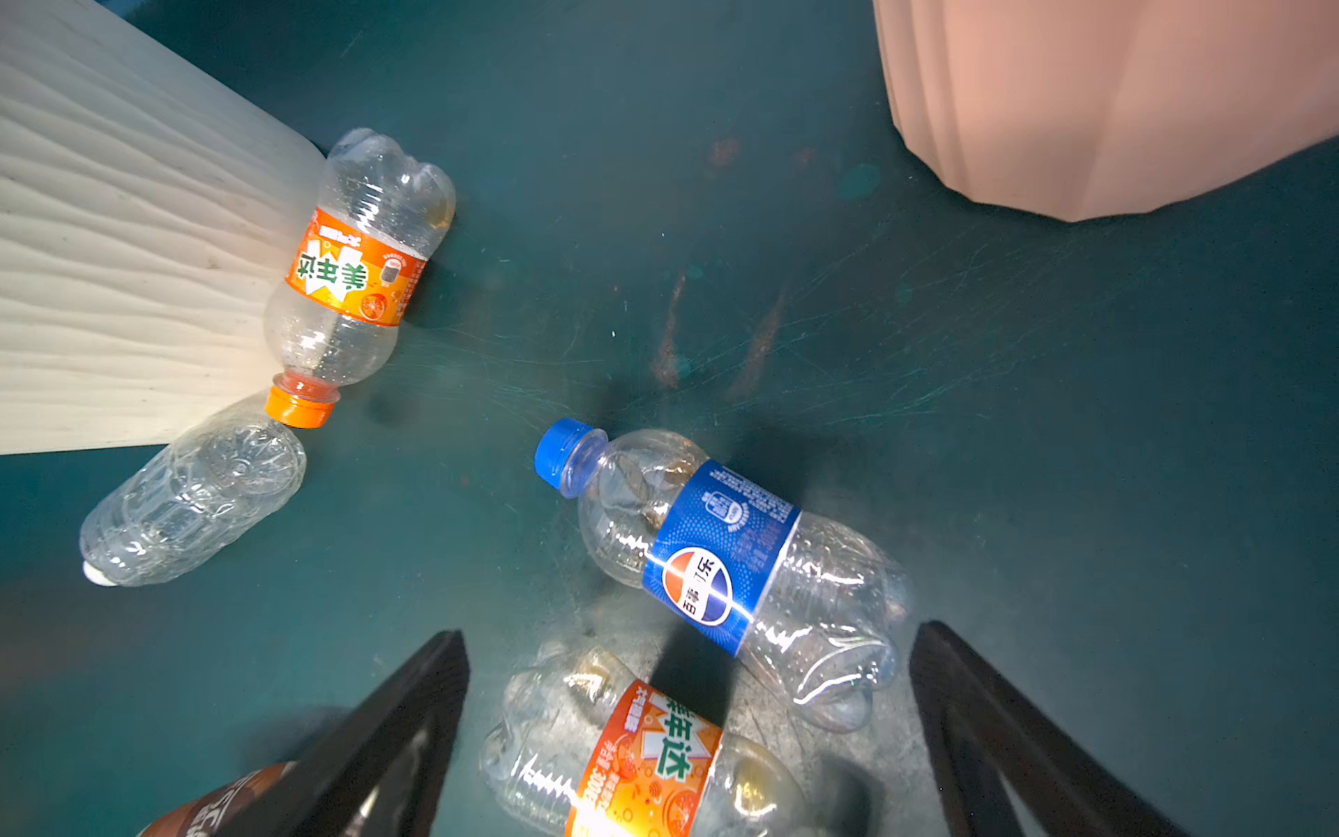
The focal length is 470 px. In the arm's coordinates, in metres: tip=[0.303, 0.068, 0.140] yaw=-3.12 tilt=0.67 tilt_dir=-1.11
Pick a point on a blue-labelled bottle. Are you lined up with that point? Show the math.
Blue-labelled bottle: at (774, 577)
Spot straight below the gripper: (733, 567)
Gap right in the picture ~ 0.013 m
Gap up in the picture ~ -0.002 m
Picture right, in the arm's axes = (cos(yaw), sin(yaw)) = (cos(-3.12), sin(-3.12)) = (-1.000, -0.022)
Picture up, in the arm's axes = (-sin(yaw), cos(yaw)) = (0.022, -1.000)
Move = gap right * picture right + gap up * picture up = 0.013 * (-1.000, -0.022) + (-0.002) * (0.022, -1.000) = (-0.013, 0.002) m
New position = tip + move = (0.303, 0.068) + (-0.013, 0.002) = (0.290, 0.070) m
Length of the move = sqrt((-0.013)**2 + 0.002**2) = 0.013 m
Lined up (within 0.02 m)? 0.013 < 0.02, so yes
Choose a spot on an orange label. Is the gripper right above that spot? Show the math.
Orange label: at (648, 768)
Spot straight below the gripper: (733, 567)
Gap right in the picture ~ -0.034 m
Gap up in the picture ~ -0.069 m
Picture right, in the arm's axes = (cos(yaw), sin(yaw)) = (cos(-3.12), sin(-3.12)) = (-1.000, -0.022)
Picture up, in the arm's axes = (-sin(yaw), cos(yaw)) = (0.022, -1.000)
Move = gap right * picture right + gap up * picture up = -0.034 * (-1.000, -0.022) + (-0.069) * (0.022, -1.000) = (0.032, 0.070) m
New position = tip + move = (0.303, 0.068) + (0.032, 0.070) = (0.335, 0.138) m
Length of the move = sqrt(0.032**2 + 0.070**2) = 0.077 m
Lined up (within 0.02 m)? 0.077 >= 0.02, so no
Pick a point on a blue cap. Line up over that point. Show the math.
Blue cap: at (555, 448)
Spot straight below the gripper: (733, 567)
Gap right in the picture ~ -0.082 m
Gap up in the picture ~ 0.038 m
Picture right, in the arm's axes = (cos(yaw), sin(yaw)) = (cos(-3.12), sin(-3.12)) = (-1.000, -0.022)
Picture up, in the arm's axes = (-sin(yaw), cos(yaw)) = (0.022, -1.000)
Move = gap right * picture right + gap up * picture up = -0.082 * (-1.000, -0.022) + 0.038 * (0.022, -1.000) = (0.083, -0.036) m
New position = tip + move = (0.303, 0.068) + (0.083, -0.036) = (0.386, 0.032) m
Length of the move = sqrt(0.083**2 + (-0.036)**2) = 0.090 m
Lined up before moving (within 0.02 m)? 0.090 >= 0.02, so no
